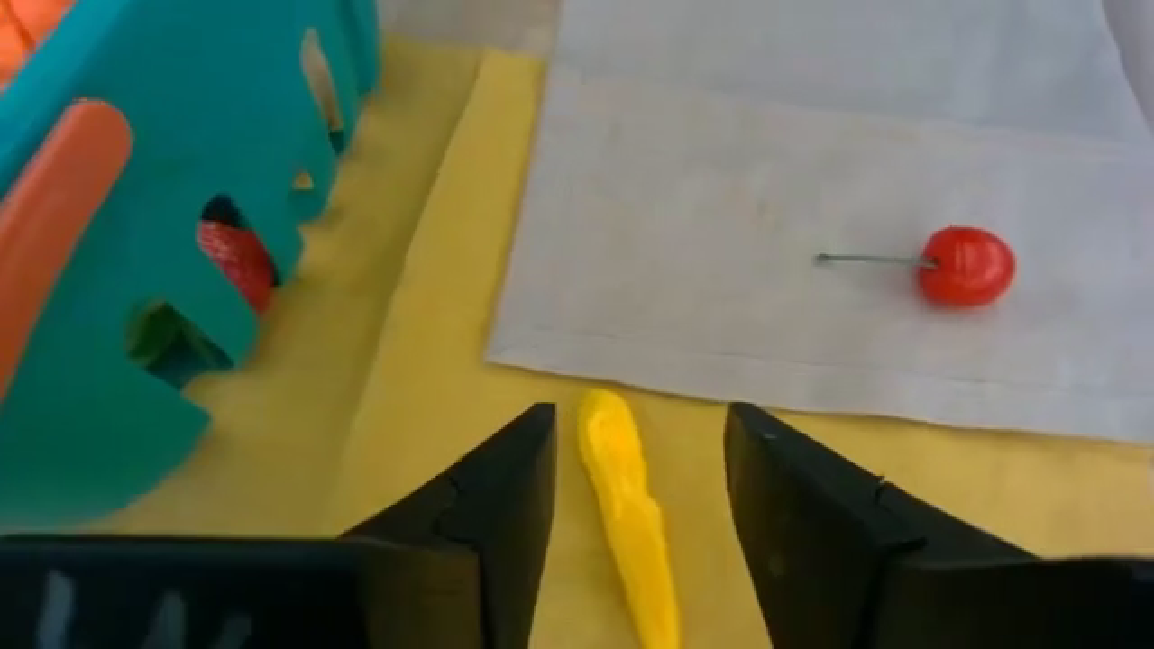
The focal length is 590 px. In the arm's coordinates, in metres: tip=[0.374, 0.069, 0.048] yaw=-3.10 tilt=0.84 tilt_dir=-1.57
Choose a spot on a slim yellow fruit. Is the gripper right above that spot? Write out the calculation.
Slim yellow fruit: at (610, 442)
Spot straight below the gripper: (615, 484)
Offset right in the image ≈ -0.002 m
Offset up in the image ≈ 0.010 m
Image right, in the arm's axes = (cos(yaw), sin(yaw)) = (cos(-3.10), sin(-3.10)) = (-0.999, -0.042)
Image up, in the arm's axes = (-sin(yaw), cos(yaw)) = (0.042, -0.999)
Move = offset right × image right + offset up × image up = -0.002 × (-0.999, -0.042) + 0.010 × (0.042, -0.999) = (0.002, -0.010) m
Goal = tip + move = (0.374, 0.069) + (0.002, -0.010) = (0.376, 0.059) m
Length of the move = √(0.002² + (-0.010)²) = 0.010 m
Lined up (within 0.02 m)? 0.010 < 0.02, so yes
